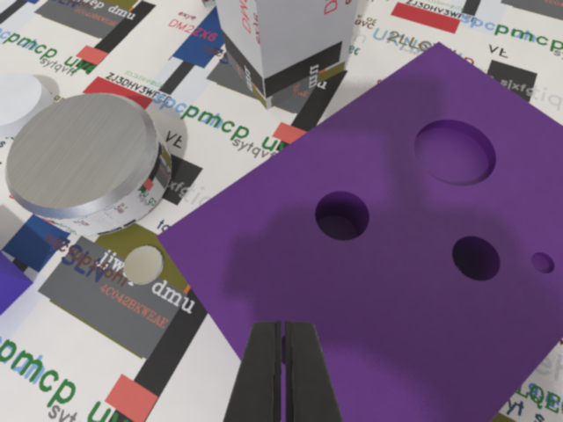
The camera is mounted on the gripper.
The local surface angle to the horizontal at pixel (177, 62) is 0°.
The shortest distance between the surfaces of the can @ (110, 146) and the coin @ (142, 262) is 15 mm.
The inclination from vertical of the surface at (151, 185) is 0°.
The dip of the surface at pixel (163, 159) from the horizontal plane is 90°.
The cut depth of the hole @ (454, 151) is 7 mm.
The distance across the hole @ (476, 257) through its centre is 21 mm.
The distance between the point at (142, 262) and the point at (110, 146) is 68 mm.
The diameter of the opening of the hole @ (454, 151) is 42 mm.
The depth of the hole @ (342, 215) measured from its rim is 32 mm.
